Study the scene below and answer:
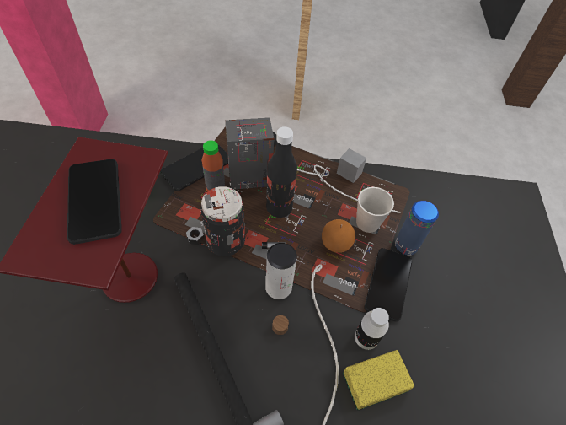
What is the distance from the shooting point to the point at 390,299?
0.841 m

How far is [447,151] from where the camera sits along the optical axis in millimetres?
2170

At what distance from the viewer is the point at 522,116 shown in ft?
7.753

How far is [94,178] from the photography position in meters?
0.670

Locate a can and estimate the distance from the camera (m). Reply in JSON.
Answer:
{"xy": [416, 227], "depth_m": 0.829}

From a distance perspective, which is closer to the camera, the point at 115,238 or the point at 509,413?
the point at 115,238

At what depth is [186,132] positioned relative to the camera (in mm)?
2145

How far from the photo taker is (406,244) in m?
0.884

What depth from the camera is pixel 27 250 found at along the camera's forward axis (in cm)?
60.2

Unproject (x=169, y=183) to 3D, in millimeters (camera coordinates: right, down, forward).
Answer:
(-259, -67, 984)

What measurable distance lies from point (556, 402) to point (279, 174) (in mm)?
658

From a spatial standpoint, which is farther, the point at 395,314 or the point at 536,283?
the point at 536,283

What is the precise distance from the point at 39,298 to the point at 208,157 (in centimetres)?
41.8

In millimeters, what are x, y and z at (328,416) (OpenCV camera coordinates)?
(76, 345, 716)

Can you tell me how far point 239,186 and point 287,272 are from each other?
30.9cm

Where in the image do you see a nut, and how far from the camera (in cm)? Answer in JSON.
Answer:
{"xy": [193, 232], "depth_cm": 90.9}

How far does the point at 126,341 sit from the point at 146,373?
74 millimetres

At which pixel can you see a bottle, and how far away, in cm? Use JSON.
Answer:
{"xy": [281, 175], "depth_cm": 83.7}

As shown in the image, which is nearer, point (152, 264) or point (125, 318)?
point (125, 318)

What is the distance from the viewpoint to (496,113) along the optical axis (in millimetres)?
2367
